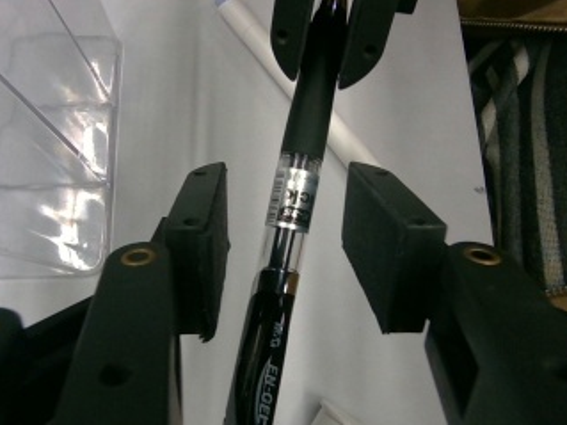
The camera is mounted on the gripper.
### Camera distance of the spot at [340, 196]? Use inches. Reply in plain English.
I'd say 7.5 inches.

### Camera distance of the spot at [36, 340]? Use inches. Reply in plain English.
I'd say 2.5 inches.

### Camera distance of the spot at [461, 288]? Use inches. Reply in plain English.
I'd say 2.6 inches.

